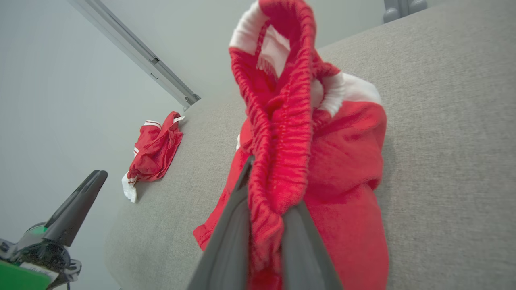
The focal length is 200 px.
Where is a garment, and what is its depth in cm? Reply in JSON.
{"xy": [156, 145], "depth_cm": 44.0}
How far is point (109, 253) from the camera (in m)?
0.40
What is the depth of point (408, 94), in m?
0.20
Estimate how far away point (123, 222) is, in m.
0.42
